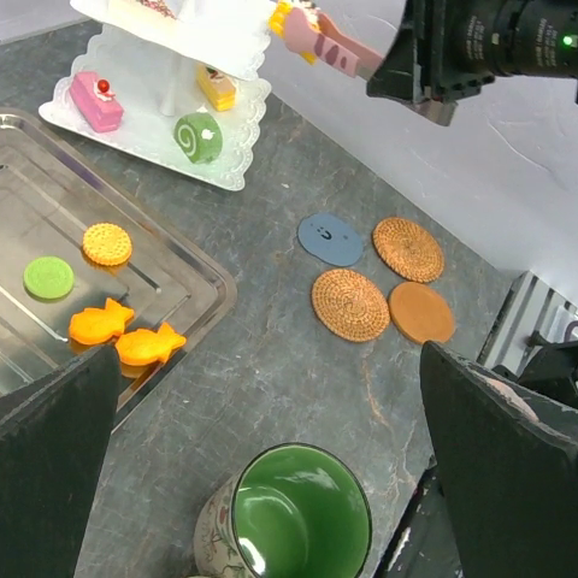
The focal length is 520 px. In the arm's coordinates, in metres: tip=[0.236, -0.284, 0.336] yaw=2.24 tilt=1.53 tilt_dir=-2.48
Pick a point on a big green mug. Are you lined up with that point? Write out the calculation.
Big green mug: pixel (295, 529)
Going straight down, the gripper lands at: (133, 559)
Gap right in the picture ≈ 0.128 m
Gap up in the picture ≈ 0.028 m
Picture right, in the arm's axes = (cos(yaw), sin(yaw)) = (cos(2.24), sin(2.24)) = (-0.620, 0.784)
Picture up, in the arm's axes = (-sin(yaw), cos(yaw)) = (-0.784, -0.620)
Move = gap right × picture right + gap up × picture up = 0.128 × (-0.620, 0.784) + 0.028 × (-0.784, -0.620) = (-0.101, 0.083) m
New position = tip + move = (0.236, -0.284) + (-0.101, 0.083) = (0.135, -0.201) m
Distance to move = √((-0.101)² + 0.083²) = 0.131 m
Lined up (within 0.02 m)? 0.131 ≥ 0.02, so no
